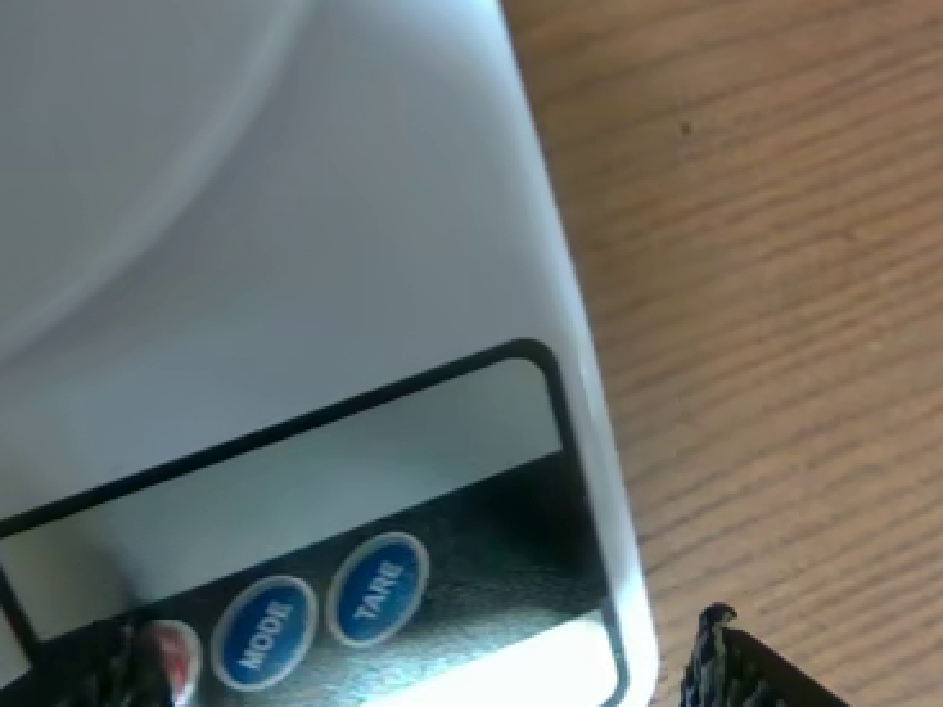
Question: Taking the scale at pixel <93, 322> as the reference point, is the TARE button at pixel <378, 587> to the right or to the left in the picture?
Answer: right

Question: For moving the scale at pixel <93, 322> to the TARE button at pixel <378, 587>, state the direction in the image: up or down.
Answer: down

